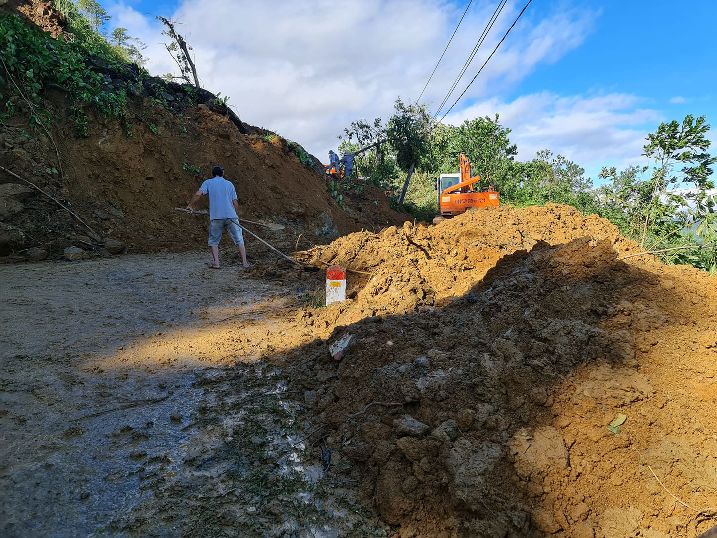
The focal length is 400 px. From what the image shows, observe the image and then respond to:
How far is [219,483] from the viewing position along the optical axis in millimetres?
2145

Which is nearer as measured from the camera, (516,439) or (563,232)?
(516,439)

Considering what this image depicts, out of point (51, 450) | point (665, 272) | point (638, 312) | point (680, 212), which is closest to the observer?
point (51, 450)

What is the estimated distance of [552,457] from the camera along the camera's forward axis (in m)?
2.09

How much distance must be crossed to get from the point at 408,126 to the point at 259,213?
9429 millimetres

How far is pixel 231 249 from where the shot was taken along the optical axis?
28.4ft

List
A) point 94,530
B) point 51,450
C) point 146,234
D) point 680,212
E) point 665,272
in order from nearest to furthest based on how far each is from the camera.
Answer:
point 94,530 < point 51,450 < point 665,272 < point 680,212 < point 146,234

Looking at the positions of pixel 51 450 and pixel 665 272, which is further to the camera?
pixel 665 272

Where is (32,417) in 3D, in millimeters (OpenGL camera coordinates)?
(-2035, -928, -2471)

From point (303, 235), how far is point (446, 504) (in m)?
9.06

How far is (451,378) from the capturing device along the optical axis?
9.00 feet

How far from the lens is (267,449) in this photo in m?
2.49

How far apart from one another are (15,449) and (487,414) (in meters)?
2.68

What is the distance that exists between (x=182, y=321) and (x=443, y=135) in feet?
80.4

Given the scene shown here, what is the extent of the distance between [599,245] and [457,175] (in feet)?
44.1

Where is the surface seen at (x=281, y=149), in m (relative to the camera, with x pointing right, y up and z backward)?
(-2.43, 3.77, -12.50)

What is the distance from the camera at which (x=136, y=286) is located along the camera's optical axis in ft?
18.8

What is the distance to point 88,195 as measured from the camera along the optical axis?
818 cm

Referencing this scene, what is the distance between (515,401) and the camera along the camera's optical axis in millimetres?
2469

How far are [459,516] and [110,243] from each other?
25.6ft

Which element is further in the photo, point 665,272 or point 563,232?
point 563,232

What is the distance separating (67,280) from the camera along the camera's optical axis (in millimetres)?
5602

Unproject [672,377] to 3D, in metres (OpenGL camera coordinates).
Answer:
(1.86, -0.64, -2.34)
